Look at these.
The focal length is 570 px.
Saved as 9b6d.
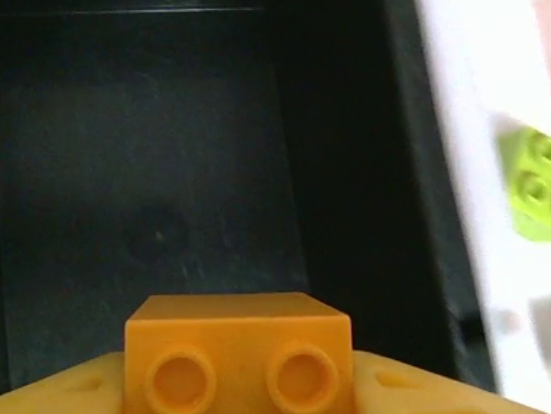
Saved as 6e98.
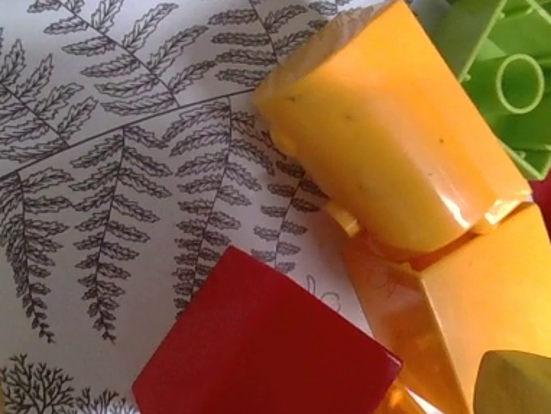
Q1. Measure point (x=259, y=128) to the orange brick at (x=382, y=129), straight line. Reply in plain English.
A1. Measured point to point, point (x=259, y=128) and the orange brick at (x=382, y=129) are 3.5 centimetres apart.

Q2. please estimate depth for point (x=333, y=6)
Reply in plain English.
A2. The range from the camera to point (x=333, y=6) is 13.2 centimetres.

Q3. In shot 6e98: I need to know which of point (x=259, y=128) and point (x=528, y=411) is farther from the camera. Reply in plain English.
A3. Comparing point (x=528, y=411) and point (x=259, y=128), the more distant object is point (x=259, y=128).

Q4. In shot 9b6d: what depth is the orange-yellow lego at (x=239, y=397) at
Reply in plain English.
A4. The camera depth at the orange-yellow lego at (x=239, y=397) is 7.8 centimetres.

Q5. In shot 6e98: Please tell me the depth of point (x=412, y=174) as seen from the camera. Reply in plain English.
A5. Point (x=412, y=174) is at a depth of 10.6 centimetres.

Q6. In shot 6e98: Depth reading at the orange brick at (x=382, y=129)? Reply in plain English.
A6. Measured from the camera, the orange brick at (x=382, y=129) is 10.2 centimetres away.

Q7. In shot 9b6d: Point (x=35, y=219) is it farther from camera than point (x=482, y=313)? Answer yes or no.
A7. Yes.

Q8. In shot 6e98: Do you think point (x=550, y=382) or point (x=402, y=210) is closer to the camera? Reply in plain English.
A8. Weighing point (x=550, y=382) against point (x=402, y=210) for camera distance, the nearer is point (x=550, y=382).

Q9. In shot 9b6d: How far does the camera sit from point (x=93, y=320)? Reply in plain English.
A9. The distance from the camera to point (x=93, y=320) is 17.3 centimetres.

